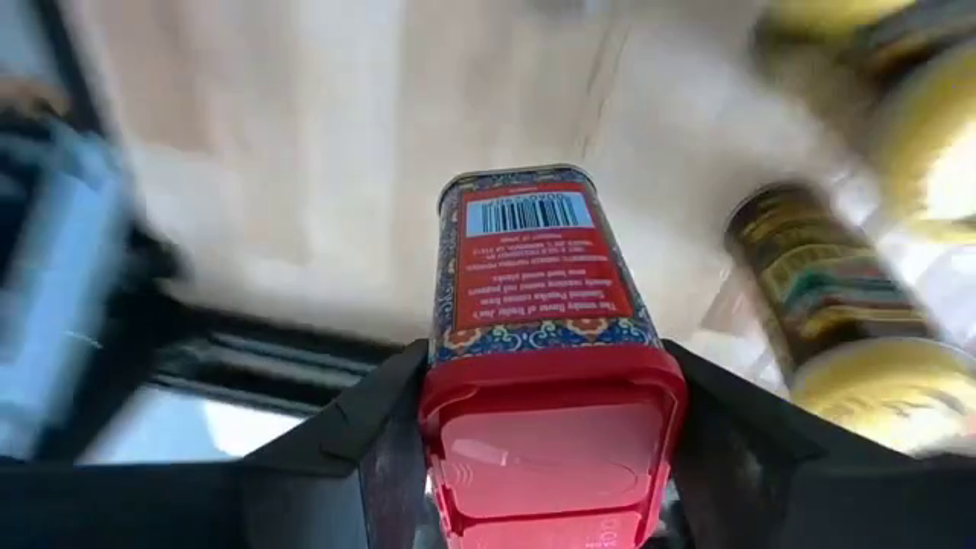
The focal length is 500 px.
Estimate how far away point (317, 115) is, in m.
0.225
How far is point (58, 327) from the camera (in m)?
0.236
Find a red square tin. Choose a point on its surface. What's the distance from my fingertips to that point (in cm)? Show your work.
Where the fingertips would meet: pixel (544, 362), depth: about 10.9 cm
Red square tin: pixel (534, 260), depth: about 10.4 cm
Ahead = object depth - fingertip depth = 10.4 - 10.9 = -0.5 cm
Right of the fingertips: about -0.3 cm
Down from the fingertips: about -2.2 cm
Straight-line distance = sqrt(ahead^2 + right^2 + down^2) = sqrt((-0.5)^2 + (-0.3)^2 + (-2.2)^2) = 2.3 cm
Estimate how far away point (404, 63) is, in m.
0.207
